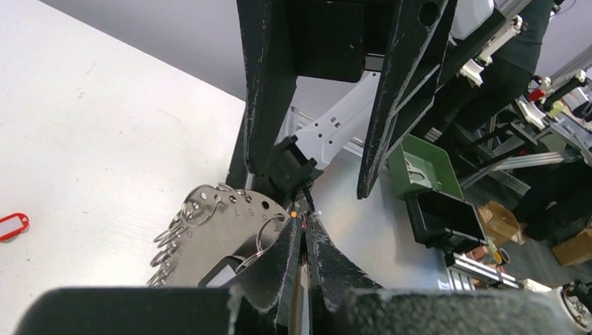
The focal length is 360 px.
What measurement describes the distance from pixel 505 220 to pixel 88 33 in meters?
2.623

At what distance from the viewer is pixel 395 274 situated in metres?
0.701

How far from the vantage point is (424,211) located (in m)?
0.858

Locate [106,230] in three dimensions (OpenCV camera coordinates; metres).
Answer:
(-0.248, 0.082, 0.477)

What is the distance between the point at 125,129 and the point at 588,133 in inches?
123.55

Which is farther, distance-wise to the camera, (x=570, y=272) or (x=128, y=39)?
(x=570, y=272)

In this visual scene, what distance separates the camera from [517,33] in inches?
66.61

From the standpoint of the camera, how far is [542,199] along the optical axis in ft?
8.828

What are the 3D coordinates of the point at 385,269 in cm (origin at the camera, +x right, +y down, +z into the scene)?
(17.7, 20.1, 69.3)

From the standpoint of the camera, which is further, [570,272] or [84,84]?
[570,272]

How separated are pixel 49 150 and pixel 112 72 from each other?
20.5 cm

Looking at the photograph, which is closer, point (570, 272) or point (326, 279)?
point (326, 279)

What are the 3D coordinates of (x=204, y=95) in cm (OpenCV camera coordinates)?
(-18.3, -14.3, 73.5)

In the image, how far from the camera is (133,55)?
701mm

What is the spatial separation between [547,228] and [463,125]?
4.848 ft

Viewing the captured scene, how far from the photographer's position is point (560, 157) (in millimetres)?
2533

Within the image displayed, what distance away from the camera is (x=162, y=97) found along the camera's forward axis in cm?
67.3

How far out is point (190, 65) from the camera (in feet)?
2.609

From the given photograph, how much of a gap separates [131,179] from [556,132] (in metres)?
2.660

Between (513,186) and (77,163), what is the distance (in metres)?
3.247

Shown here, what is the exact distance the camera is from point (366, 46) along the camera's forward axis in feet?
0.627

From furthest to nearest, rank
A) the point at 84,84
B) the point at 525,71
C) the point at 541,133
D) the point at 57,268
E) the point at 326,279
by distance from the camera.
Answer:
the point at 541,133 → the point at 525,71 → the point at 84,84 → the point at 57,268 → the point at 326,279

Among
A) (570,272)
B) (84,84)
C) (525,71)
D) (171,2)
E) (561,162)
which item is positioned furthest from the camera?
(570,272)
